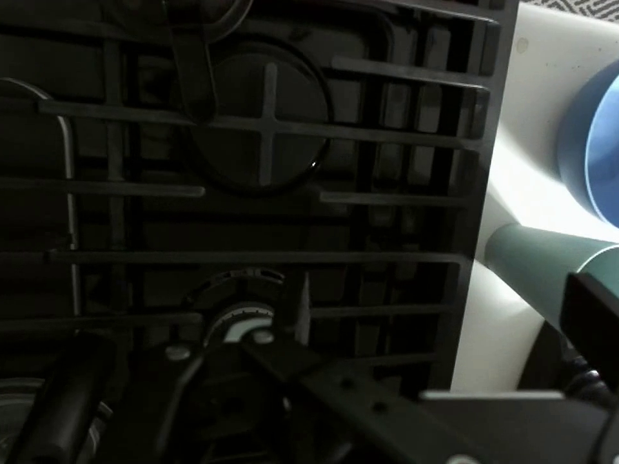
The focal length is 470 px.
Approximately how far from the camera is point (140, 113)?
13.00 inches

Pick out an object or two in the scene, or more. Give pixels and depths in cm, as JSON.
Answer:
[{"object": "grate bars", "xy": [383, 134], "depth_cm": 38.0}, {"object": "dark bar", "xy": [192, 71], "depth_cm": 31.9}]

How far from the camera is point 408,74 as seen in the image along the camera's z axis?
14.56 inches

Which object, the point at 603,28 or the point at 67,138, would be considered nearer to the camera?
the point at 67,138

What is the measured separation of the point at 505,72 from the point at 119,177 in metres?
0.318

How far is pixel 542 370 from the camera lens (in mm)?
507

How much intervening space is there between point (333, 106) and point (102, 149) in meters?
0.189

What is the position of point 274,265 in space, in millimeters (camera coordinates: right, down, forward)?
(-31, 30, 428)

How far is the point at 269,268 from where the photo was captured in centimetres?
43.0

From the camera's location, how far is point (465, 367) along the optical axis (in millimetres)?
504

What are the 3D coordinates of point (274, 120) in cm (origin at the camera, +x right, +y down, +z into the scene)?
(-2.5, -8.3, 35.3)

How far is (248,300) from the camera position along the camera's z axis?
1.427 ft

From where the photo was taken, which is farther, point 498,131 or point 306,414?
point 498,131

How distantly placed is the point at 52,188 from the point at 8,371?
0.571 feet

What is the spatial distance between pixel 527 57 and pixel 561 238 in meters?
0.172

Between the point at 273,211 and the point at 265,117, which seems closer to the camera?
the point at 265,117

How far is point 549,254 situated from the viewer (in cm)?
38.6

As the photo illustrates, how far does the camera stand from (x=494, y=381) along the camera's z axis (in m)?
0.517
